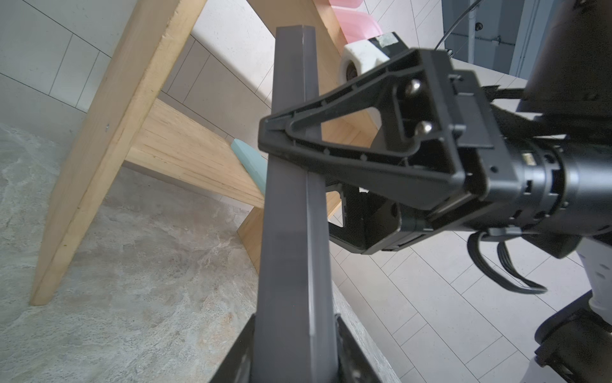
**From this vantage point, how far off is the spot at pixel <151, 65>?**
About 16.3 centimeters.

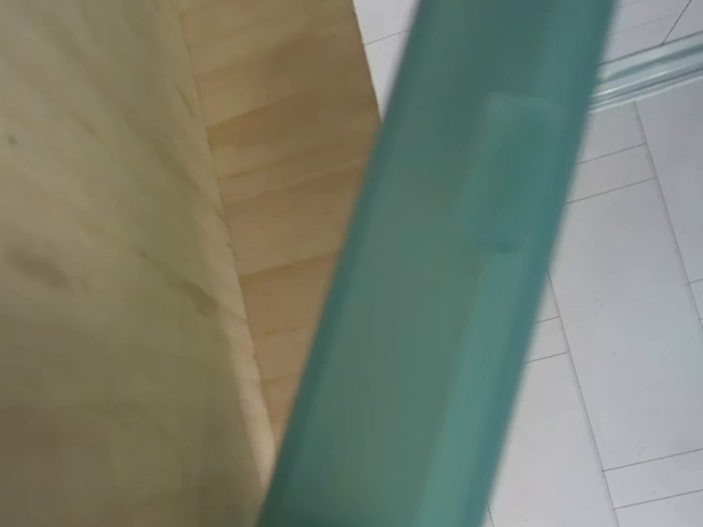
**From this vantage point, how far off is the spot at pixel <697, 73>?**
About 66.7 centimeters.

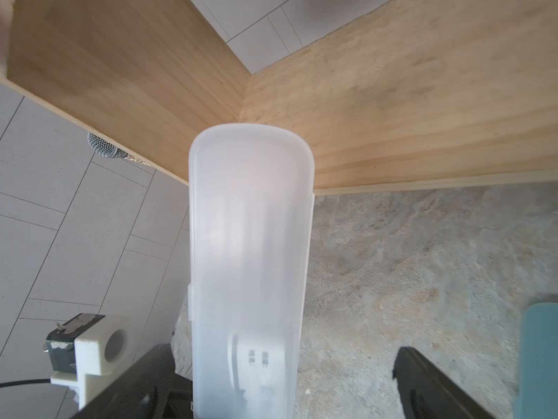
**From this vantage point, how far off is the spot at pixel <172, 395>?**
About 19.4 centimeters.

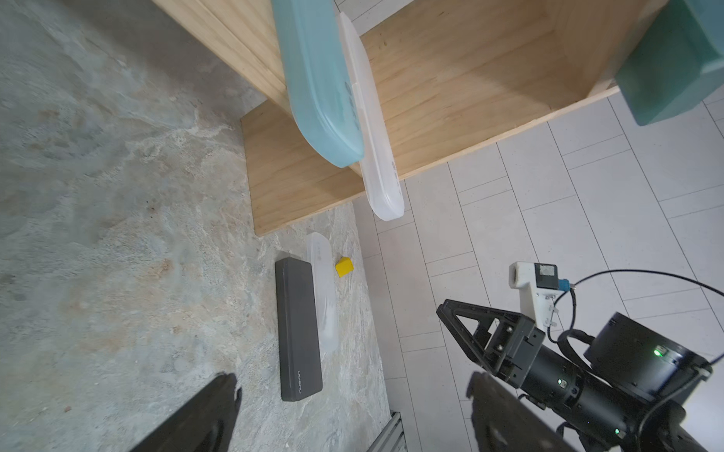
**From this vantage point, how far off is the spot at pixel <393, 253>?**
About 78.3 centimeters.

